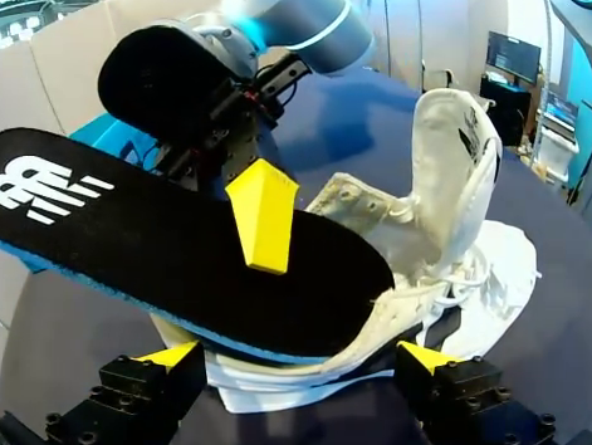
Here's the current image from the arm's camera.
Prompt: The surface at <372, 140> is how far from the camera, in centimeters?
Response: 42 centimeters.

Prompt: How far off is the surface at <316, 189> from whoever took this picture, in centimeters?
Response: 34 centimeters.

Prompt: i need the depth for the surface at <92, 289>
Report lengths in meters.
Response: 0.27 meters.

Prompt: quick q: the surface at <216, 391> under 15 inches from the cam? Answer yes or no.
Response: Yes.

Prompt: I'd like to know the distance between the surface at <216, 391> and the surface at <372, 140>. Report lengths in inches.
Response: 16 inches.

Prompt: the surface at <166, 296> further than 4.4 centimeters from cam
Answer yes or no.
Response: Yes.

